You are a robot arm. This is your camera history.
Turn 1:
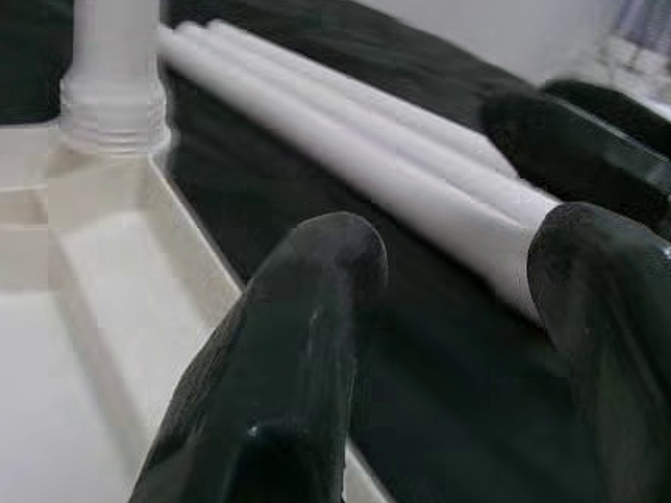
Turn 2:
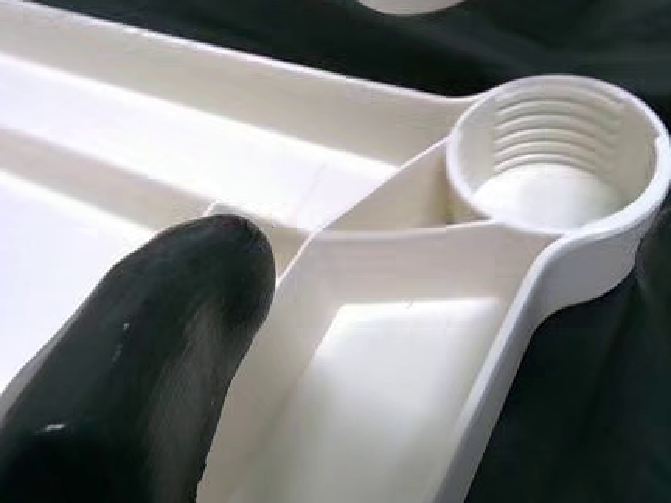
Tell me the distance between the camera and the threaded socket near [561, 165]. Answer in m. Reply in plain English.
The threaded socket near [561, 165] lies at roughly 0.192 m from the camera.
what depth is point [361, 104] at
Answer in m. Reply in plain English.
Point [361, 104] has a depth from the camera of 0.216 m.
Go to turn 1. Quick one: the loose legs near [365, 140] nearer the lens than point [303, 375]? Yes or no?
No.
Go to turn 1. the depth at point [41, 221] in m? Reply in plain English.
Point [41, 221] sits 0.281 m from the camera.
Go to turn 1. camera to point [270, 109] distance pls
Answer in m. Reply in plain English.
Point [270, 109] sits 0.417 m from the camera.
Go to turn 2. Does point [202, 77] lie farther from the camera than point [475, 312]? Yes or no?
Yes.
